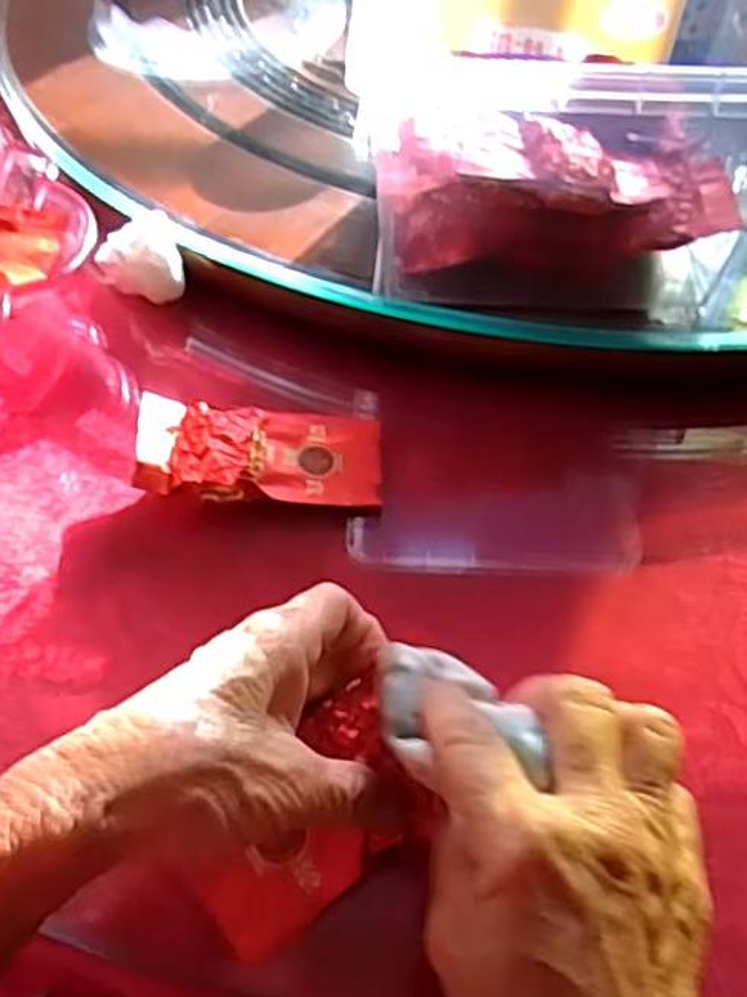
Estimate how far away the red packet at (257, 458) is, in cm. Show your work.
Endpoints: (136, 440), (381, 468)
Real size ≈ 11.8 cm
Size in the image = √((381 − 136)² + (468 − 440)²) = 247 px
Focal length ≈ 870 px
Distance = focal length × real size / size in the image = 870 × 11.8 / 247 = 41.6 cm
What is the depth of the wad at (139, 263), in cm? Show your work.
Endpoints: (153, 210), (154, 304)
Real size ≈ 5.2 cm
Size in the image = √((154 − 153)² + (304 − 210)²) = 94 px
Distance = focal length × real size / size in the image = 870 × 5.2 / 94 = 48.1 cm
